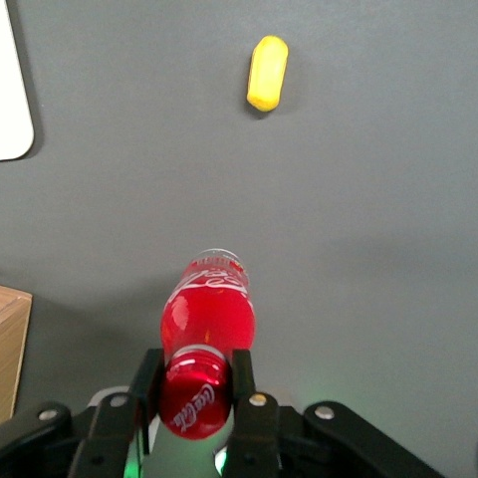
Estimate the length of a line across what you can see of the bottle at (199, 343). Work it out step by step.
True size ≈ 4.2 cm
Edges: (162, 343), (251, 345)
Size in the image = √((251 - 162)² + (345 - 343)²) = 89 px
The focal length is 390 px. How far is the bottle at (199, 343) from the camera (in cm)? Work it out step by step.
Distance = focal length × true size / size in the image = 390 × 4.2 / 89 = 18.4 cm
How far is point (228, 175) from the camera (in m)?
0.508
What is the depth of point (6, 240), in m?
0.530
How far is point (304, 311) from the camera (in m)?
0.559
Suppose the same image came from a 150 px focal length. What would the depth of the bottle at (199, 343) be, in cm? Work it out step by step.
Distance = focal length × true size / size in the image = 150 × 4.2 / 89 = 7.1 cm
